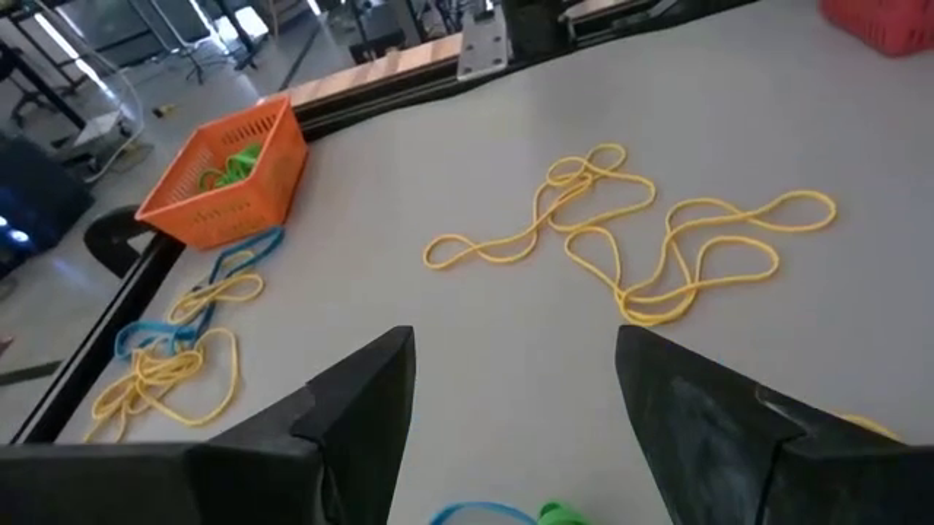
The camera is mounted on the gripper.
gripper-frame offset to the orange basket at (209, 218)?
Left by 0.230 m; down by 0.040 m; forward by 0.285 m
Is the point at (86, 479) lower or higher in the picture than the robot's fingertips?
Lower
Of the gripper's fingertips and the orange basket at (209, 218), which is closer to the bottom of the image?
The gripper's fingertips
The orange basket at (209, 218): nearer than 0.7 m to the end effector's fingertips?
Yes
